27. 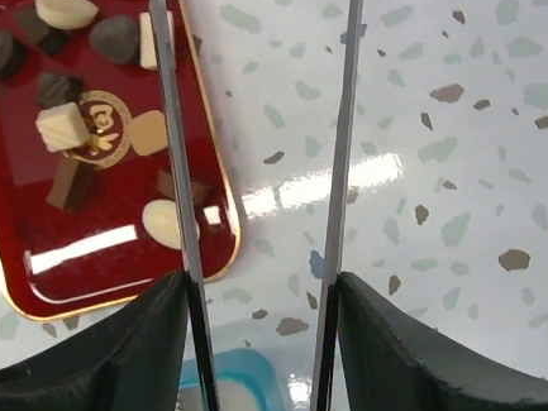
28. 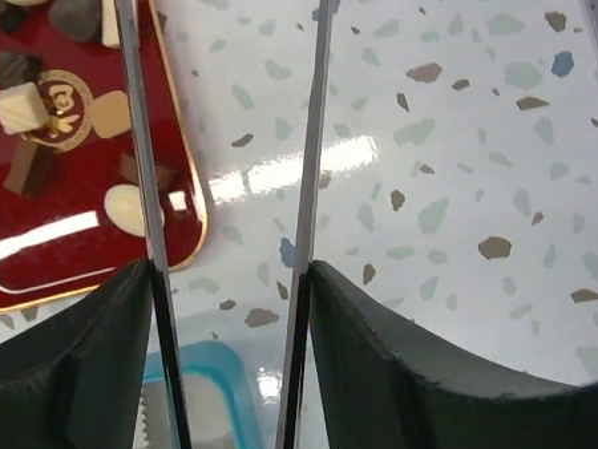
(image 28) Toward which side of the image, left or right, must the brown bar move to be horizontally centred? Right.
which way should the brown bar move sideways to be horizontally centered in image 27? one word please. Right.
